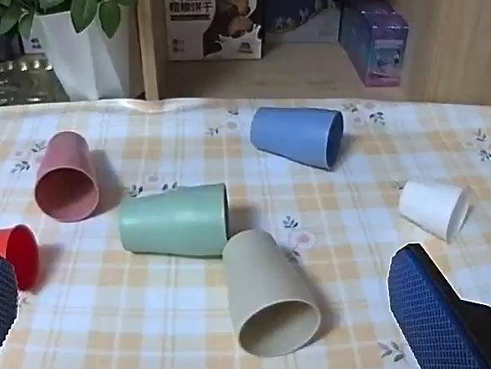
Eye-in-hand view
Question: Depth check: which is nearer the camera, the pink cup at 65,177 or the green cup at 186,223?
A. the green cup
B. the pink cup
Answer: A.

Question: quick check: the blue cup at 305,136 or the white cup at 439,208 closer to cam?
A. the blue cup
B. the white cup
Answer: B.

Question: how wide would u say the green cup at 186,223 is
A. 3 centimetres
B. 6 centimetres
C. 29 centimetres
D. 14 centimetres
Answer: B.

